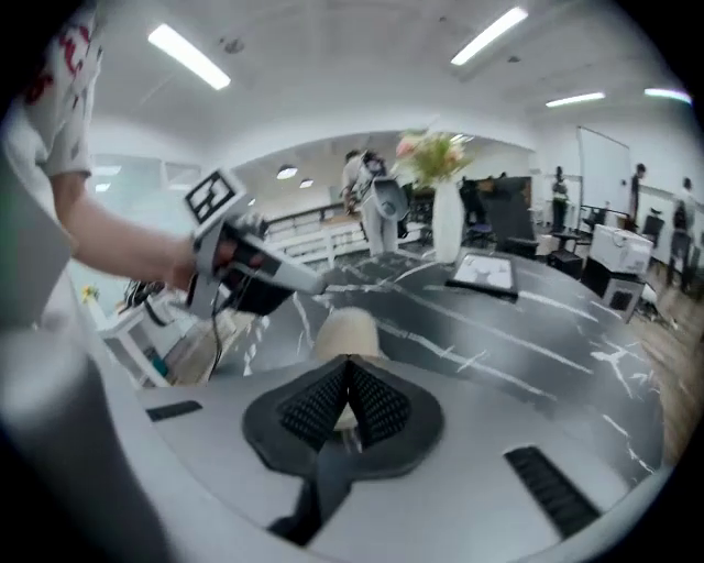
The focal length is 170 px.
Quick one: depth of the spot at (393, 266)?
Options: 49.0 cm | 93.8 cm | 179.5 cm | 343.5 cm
49.0 cm
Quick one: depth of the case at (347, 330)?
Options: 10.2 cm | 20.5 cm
20.5 cm
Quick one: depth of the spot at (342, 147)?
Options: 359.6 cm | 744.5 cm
359.6 cm
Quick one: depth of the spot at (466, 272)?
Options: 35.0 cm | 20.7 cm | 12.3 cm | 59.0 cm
35.0 cm
